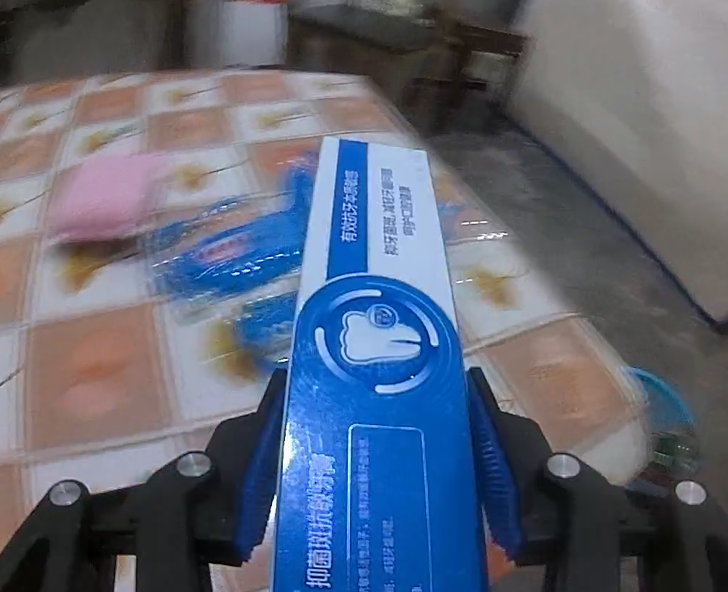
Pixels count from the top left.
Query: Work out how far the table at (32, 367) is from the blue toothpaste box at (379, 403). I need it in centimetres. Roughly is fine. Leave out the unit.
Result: 25
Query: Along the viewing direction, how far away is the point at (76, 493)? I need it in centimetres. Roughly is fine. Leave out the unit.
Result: 7
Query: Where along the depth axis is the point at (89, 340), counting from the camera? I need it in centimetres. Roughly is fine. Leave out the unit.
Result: 25
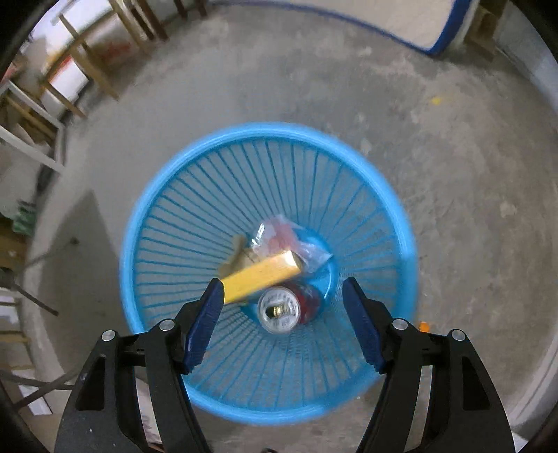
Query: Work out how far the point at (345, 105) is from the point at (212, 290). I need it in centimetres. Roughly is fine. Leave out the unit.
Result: 48
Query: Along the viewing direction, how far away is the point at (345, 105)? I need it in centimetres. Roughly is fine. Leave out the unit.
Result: 42
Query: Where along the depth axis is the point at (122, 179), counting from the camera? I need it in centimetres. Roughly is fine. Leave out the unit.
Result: 46
